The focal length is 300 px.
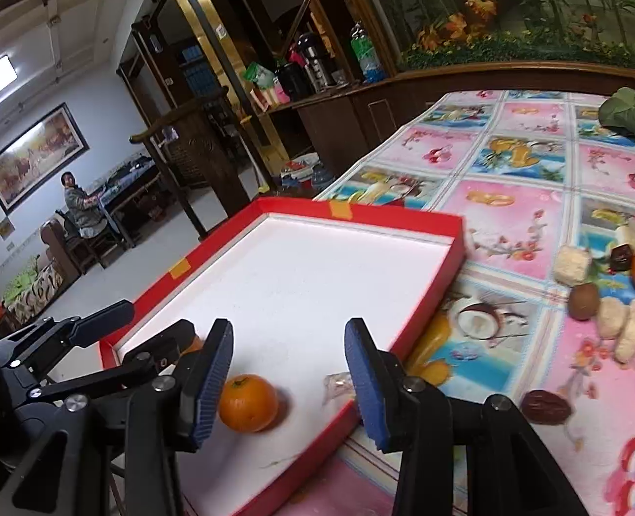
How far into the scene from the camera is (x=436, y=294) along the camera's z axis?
17.9cm

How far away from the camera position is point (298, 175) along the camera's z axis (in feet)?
5.967

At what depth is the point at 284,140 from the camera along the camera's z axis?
210.1cm

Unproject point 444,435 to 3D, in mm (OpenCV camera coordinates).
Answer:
(31, 42, 58)

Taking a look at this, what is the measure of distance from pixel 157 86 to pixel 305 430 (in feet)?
15.842

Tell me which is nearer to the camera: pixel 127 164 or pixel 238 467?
pixel 238 467

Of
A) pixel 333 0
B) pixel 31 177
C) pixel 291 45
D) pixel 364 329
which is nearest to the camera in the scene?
pixel 364 329

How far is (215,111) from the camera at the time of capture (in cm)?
309.0

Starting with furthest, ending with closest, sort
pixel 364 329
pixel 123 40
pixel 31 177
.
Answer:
pixel 31 177 → pixel 123 40 → pixel 364 329

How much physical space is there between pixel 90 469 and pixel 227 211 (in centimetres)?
122.4

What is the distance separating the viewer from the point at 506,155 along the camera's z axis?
319 millimetres

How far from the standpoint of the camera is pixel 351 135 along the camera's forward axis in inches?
59.74

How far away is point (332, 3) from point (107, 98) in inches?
171.93

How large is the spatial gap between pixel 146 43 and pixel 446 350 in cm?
409.6

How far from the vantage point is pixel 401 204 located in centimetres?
32.2

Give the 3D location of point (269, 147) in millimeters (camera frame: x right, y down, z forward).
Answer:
(-348, -820, 2132)

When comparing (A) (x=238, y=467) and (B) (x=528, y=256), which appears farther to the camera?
(B) (x=528, y=256)

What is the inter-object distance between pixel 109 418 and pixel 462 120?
1.884 feet

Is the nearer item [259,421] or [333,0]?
[259,421]

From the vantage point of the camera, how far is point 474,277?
208mm

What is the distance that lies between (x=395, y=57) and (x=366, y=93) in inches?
9.93

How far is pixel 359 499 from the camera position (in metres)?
0.115

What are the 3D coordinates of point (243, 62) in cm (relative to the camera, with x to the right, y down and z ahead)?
(-48.2, -135.0, 173.1)
